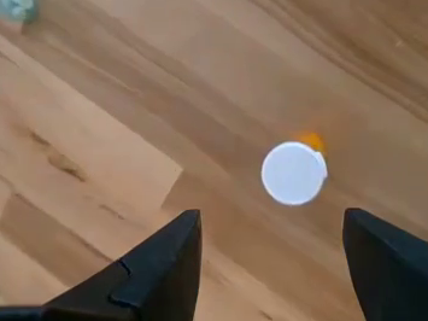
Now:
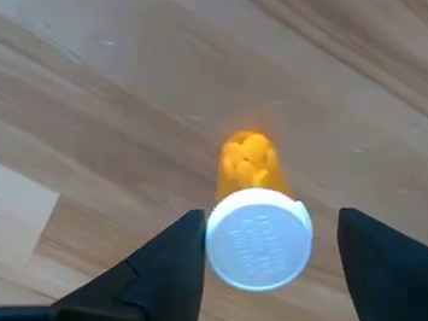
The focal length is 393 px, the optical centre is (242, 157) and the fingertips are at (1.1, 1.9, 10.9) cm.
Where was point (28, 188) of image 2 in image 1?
[164, 160]
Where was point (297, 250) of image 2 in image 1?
[312, 181]
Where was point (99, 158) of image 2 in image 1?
[210, 144]
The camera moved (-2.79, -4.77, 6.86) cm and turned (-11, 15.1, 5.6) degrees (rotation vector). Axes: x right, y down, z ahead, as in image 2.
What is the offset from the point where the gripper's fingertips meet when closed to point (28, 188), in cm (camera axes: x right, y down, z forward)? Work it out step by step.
Same point in image 1: (164, 160)
Lens distortion: small
Without the rotation = (164, 160) rotated by (11, -15.1, -5.6) degrees = (42, 94)
Parallax in y = 94 − 188 = -94 px
Pixels from centre = 94 − 157 = -63 px
Depth = (focal length × move down − pixels from centre × move ahead) ÷ parallax = (393 × (-4.77) − (-63) × 6.86) ÷ (-94) = (-1874.61 − (-432.18)) ÷ (-94) = -1442.43 ÷ (-94) = 15.3 cm
Right of the camera = (x − centre x) × depth ÷ focal length = (28 − 242) × 15.3 ÷ 393 = -8.3 cm
Down from the camera = (y − centre y) × depth ÷ focal length = (188 − 157) × 15.3 ÷ 393 = 1.2 cm
Offset = (right, down, depth) − fingertips = (-8.3, 1.2, 15.3) − (1.1, 1.9, 10.9) = (-9.4, -0.7, 4.4) cm
Is that point where the fingertips would close? no
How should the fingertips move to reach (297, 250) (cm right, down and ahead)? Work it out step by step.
Same point in image 1: (312, 181)
Lens distortion: small
Without the rotation = (312, 181) rotated by (11, -15.1, -5.6) degrees = (206, 103)
Parallax in y = 103 − 250 = -147 px
Pixels from centre = 103 − 157 = -54 px
Depth = (focal length × move down − pixels from centre × move ahead) ÷ parallax = (393 × (-4.77) − (-54) × 6.86) ÷ (-147) = (-1874.61 − (-370.44)) ÷ (-147) = -1504.17 ÷ (-147) = 10.2 cm
Right of the camera = (x − centre x) × depth ÷ focal length = (297 − 242) × 10.2 ÷ 393 = 1.4 cm
Down from the camera = (y − centre y) × depth ÷ focal length = (250 − 157) × 10.2 ÷ 393 = 2.4 cm
Offset = (right, down, depth) − fingertips = (1.4, 2.4, 10.2) − (1.1, 1.9, 10.9) = (0.3, 0.5, -0.7) cm
Is that point where the fingertips would close? yes
